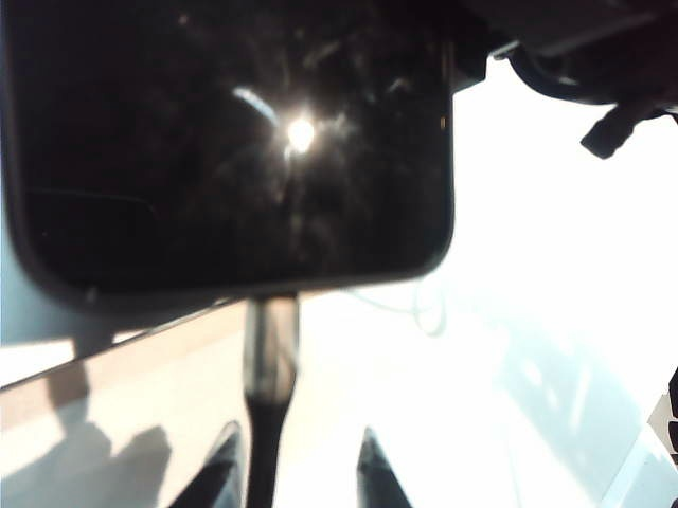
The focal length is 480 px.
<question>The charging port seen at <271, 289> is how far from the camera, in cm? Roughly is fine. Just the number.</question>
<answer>8</answer>
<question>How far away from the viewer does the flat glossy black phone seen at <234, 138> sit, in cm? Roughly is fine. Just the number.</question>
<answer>8</answer>
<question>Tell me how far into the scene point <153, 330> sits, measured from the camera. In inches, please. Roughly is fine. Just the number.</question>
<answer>6</answer>
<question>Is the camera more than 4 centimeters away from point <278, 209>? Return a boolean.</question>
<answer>True</answer>
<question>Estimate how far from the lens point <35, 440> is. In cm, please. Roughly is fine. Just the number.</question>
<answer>14</answer>
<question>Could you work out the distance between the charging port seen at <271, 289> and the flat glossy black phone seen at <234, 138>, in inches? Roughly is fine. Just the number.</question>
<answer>1</answer>
